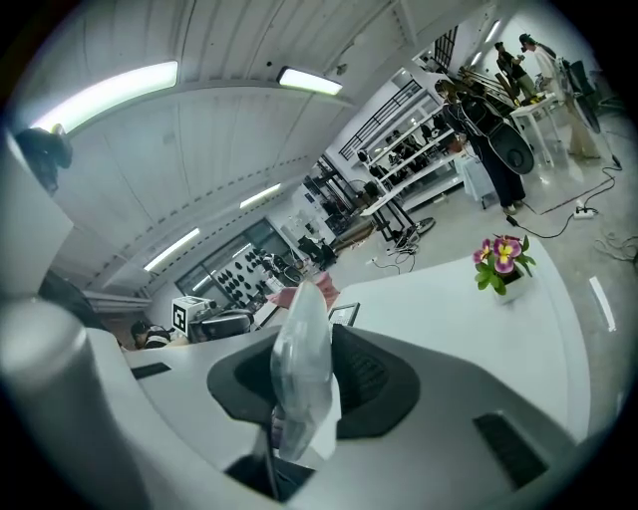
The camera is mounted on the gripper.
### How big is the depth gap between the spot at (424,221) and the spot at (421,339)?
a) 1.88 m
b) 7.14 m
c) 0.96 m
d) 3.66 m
a) 1.88 m

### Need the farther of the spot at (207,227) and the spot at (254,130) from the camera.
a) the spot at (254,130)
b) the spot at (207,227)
b) the spot at (207,227)

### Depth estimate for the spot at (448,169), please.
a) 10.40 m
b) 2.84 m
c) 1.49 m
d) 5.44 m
b) 2.84 m

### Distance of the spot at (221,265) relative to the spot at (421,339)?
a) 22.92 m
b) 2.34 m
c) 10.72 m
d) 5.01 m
d) 5.01 m

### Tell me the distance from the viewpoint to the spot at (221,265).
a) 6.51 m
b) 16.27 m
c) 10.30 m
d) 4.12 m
d) 4.12 m

